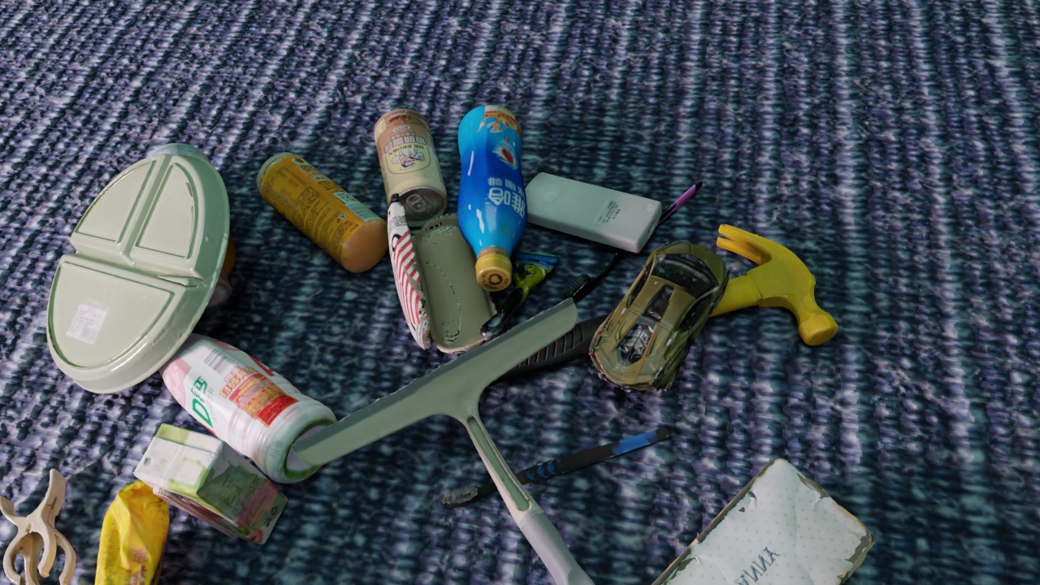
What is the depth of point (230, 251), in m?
0.689
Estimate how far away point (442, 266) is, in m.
0.623
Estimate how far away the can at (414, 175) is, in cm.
74.6
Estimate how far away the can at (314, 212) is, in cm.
72.3
